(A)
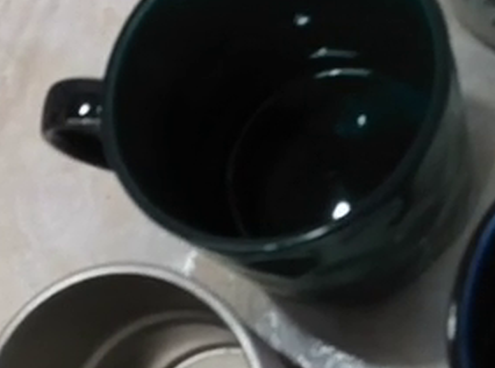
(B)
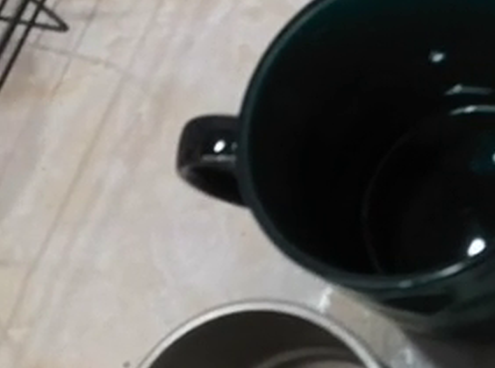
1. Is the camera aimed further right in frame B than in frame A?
No
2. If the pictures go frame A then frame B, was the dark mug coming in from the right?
No
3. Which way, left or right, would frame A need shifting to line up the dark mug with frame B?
Right
